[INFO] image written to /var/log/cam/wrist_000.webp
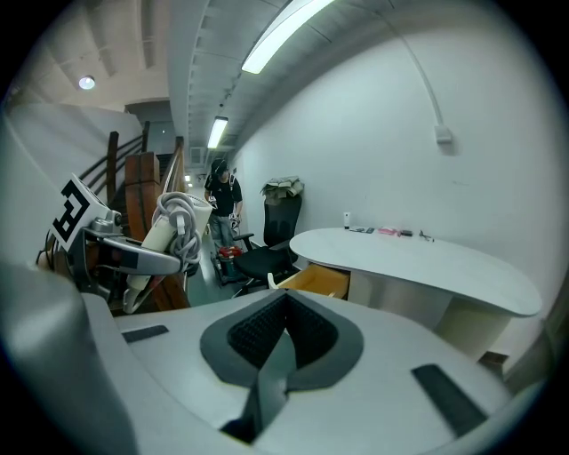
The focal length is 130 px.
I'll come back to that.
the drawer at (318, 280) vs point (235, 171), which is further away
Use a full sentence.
Of the drawer at (318, 280) and point (235, 171), the one sitting further away is point (235, 171).

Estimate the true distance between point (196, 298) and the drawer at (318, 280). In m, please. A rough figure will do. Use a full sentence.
Taking depth into account, point (196, 298) and the drawer at (318, 280) are 1.4 m apart.

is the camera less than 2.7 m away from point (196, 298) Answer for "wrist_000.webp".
Yes

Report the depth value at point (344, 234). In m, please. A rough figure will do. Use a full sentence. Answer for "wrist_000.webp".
In camera coordinates, point (344, 234) has a depth of 0.8 m.

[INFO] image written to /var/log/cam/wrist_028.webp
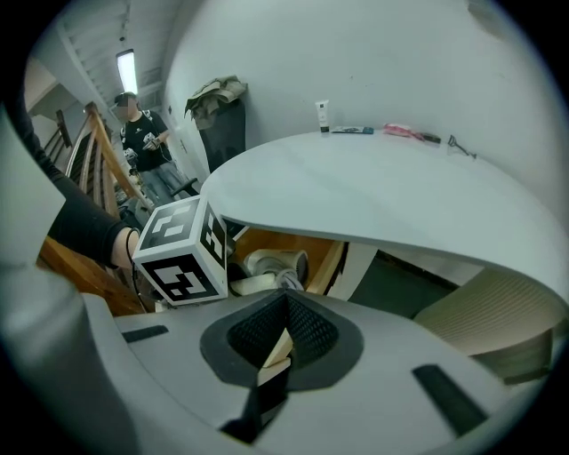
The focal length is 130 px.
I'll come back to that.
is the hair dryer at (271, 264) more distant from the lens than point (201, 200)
Yes

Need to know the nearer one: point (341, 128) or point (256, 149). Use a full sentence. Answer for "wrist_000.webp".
Looking at point (341, 128) and point (256, 149), what sits nearer the lens is point (341, 128).

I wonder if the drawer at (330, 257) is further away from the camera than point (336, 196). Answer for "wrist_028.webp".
Yes

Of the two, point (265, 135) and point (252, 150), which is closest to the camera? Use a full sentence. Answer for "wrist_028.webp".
Of point (265, 135) and point (252, 150), the one in front from the camera's view is point (252, 150).

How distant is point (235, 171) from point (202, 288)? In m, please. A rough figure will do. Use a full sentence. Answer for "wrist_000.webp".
Going straight from point (202, 288) to point (235, 171) covers 2.7 m.

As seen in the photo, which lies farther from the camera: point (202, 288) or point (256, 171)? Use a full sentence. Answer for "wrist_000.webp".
Seen from the camera, of point (202, 288) and point (256, 171) the further one is point (256, 171).

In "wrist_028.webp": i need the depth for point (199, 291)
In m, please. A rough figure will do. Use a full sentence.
The estimated depth of point (199, 291) from the camera is 0.1 m.

